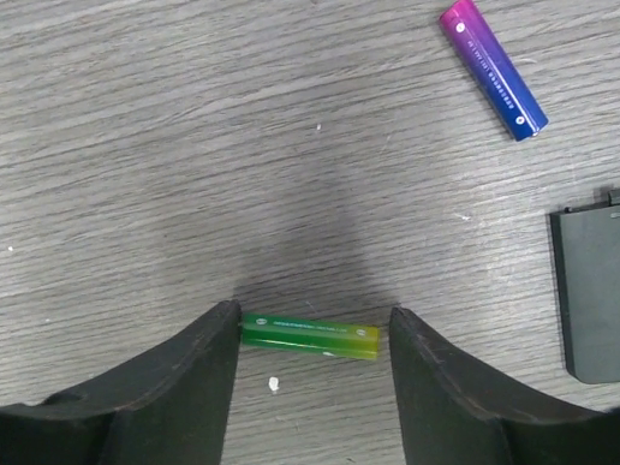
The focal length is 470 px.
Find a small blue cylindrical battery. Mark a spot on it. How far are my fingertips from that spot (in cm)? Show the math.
Where the fingertips would meet: pixel (312, 318), depth ≈ 14.9 cm
Small blue cylindrical battery: pixel (472, 39), depth ≈ 12.9 cm
Ahead = object depth - fingertip depth = 12.9 - 14.9 = -2.0 cm
Right of the fingertips ≈ 4.5 cm
Down from the fingertips ≈ -8.0 cm
Straight-line distance = sqrt(ahead^2 + right^2 + down^2) = sqrt((-2.0)^2 + 4.5^2 + (-8.0)^2) = 9.4 cm
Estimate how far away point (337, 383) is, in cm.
15.5
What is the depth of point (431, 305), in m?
0.150
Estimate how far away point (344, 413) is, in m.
0.157
